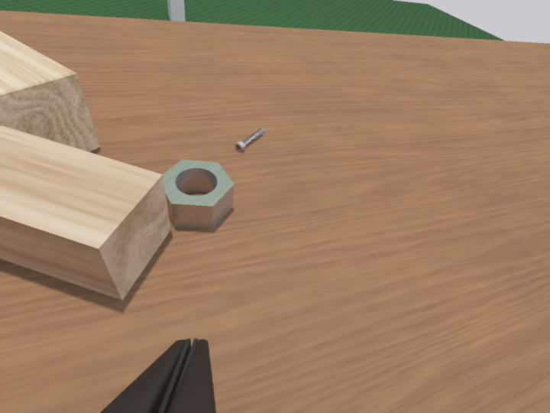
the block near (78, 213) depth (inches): 4.0
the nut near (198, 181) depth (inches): 6.4
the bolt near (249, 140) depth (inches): 7.9
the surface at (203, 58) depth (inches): 11.4
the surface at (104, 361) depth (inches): 4.1
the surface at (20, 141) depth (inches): 4.8
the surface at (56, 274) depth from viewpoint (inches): 4.7
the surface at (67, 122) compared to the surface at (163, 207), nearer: surface at (163, 207)
